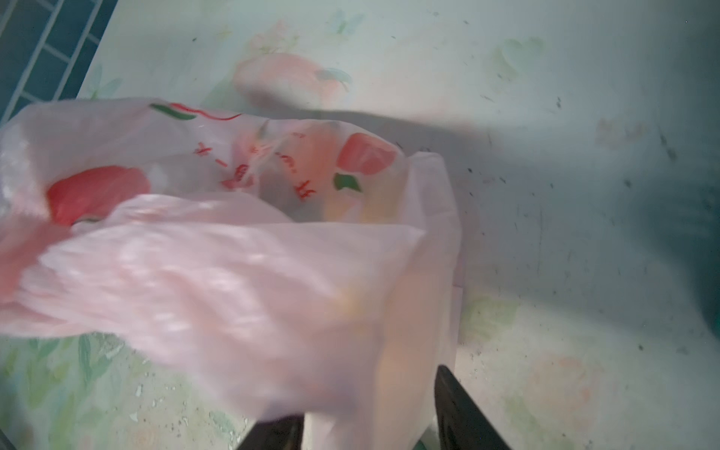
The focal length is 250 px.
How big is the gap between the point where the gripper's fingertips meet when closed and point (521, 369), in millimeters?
146

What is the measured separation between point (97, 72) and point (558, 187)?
2.371 ft

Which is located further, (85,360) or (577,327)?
(85,360)

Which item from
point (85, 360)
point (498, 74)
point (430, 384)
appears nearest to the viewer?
point (430, 384)

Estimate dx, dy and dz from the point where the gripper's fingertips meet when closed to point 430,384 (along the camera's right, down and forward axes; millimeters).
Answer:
(41, 36, 62)

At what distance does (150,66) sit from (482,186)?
53.2 cm

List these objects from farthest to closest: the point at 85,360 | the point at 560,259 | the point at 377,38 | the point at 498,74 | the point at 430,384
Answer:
1. the point at 85,360
2. the point at 377,38
3. the point at 498,74
4. the point at 560,259
5. the point at 430,384

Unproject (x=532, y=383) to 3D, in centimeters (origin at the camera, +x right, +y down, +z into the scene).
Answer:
(11.7, 9.7, 17.7)

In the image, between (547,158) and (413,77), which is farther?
(413,77)

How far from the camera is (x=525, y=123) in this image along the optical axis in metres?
0.211

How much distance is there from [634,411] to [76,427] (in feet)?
1.819

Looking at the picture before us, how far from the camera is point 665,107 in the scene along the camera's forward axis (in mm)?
183

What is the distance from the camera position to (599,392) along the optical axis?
16.5cm

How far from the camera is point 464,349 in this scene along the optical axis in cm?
19.3

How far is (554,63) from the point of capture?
213mm

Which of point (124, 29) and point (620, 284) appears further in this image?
point (124, 29)

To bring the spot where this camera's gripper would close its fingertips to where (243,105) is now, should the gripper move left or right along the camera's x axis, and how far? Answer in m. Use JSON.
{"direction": "left", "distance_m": 0.155}

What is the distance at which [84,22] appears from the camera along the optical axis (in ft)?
1.627

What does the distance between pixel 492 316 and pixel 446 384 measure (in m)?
0.130

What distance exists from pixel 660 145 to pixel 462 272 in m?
0.160

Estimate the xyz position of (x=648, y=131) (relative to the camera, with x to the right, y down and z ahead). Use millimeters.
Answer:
(205, -70, 183)

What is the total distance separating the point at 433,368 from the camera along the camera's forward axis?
160mm

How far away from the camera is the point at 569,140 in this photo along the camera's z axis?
19.8 centimetres

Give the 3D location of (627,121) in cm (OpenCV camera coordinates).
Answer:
(19.5, -7.9, 18.9)

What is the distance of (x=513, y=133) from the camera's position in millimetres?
212

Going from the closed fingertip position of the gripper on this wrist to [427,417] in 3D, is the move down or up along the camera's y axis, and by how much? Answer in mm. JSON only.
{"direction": "down", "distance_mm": 72}

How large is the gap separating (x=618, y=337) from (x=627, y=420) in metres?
0.047
